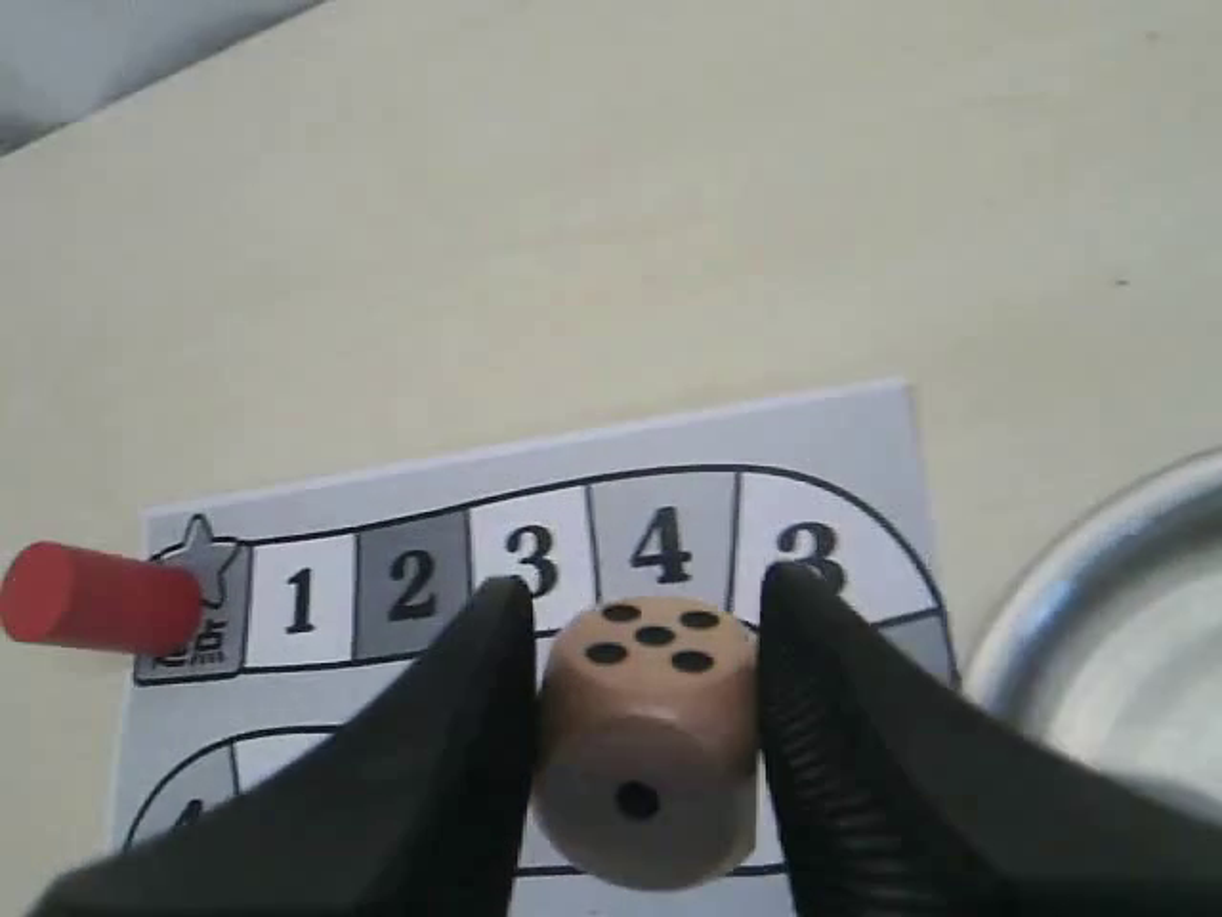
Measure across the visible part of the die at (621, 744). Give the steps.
Real span ≈ 1.7 cm
Endpoints: (541, 744), (757, 744)
Span in the image = 757 - 541 = 216 px
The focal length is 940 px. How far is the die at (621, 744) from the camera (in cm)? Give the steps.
Depth = focal length × real span / span in the image = 940 × 1.7 / 216 = 7.4 cm
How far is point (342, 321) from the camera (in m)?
0.368
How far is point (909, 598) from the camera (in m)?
0.256
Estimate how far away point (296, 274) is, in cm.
38.5
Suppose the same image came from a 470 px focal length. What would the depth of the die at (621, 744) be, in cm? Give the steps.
Depth = focal length × real span / span in the image = 470 × 1.7 / 216 = 3.7 cm
